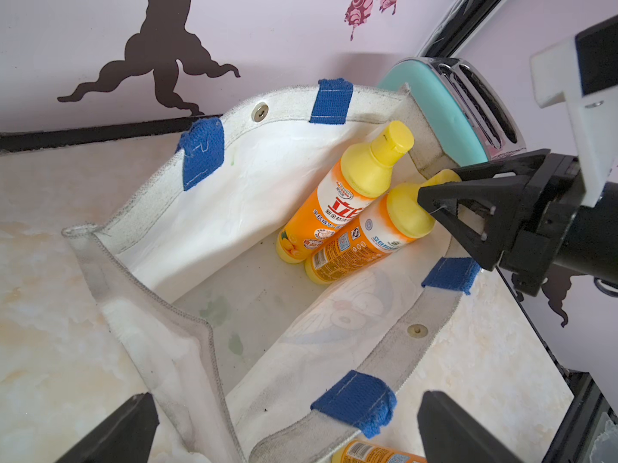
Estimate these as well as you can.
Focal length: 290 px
Does the tall orange plastic dish-soap bottle at pixel x=358, y=180 fit in 0.02m of space side to side? Answer yes or no. Answer: no
What distance separates the orange dish soap bottle at pixel x=392, y=223 from the camera, in m? Just the number. Answer: 0.286
